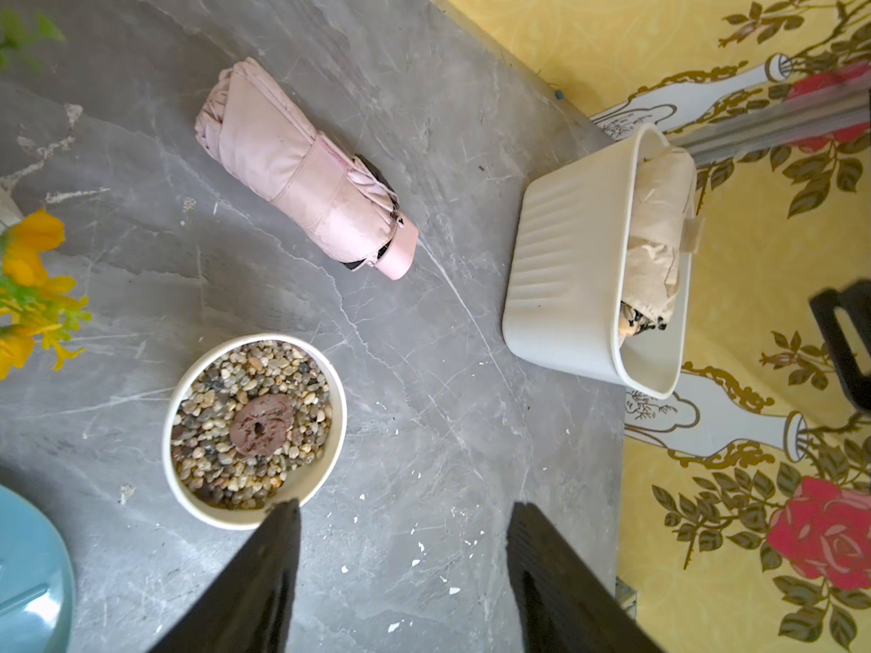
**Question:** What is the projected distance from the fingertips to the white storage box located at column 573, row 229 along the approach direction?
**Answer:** 12.1in

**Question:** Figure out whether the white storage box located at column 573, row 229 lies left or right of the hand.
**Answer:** right

